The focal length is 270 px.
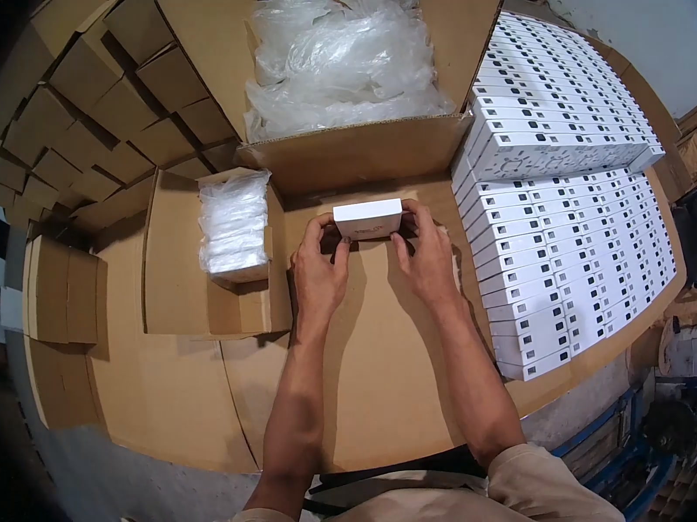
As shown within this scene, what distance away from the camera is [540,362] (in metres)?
0.262

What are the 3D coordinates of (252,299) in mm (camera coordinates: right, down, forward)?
(-147, 60, 386)

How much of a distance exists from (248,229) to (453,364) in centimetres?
31.2

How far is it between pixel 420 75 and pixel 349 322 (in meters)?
0.370

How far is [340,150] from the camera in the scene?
1.035 feet

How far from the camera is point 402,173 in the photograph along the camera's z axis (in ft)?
1.301

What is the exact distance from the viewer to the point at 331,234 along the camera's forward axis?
39.4cm

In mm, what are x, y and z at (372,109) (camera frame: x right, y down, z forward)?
(27, -190, 296)

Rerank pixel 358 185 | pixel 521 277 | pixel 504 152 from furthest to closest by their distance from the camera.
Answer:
pixel 358 185 → pixel 521 277 → pixel 504 152

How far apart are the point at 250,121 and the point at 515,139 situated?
0.319m

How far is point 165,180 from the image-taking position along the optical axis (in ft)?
0.878

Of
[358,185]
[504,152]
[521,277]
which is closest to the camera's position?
[504,152]

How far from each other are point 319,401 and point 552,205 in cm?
44.0

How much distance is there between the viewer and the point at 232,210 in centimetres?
31.9

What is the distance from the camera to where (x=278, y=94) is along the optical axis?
9.78 inches

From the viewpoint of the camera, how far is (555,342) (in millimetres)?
266

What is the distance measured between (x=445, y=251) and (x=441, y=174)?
0.541ft

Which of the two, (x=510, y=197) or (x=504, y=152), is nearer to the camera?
(x=504, y=152)

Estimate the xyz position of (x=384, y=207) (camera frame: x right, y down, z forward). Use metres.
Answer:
(0.043, -0.065, 0.318)

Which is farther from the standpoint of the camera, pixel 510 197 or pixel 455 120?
pixel 510 197

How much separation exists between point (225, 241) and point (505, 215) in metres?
0.367

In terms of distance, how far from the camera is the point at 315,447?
303mm
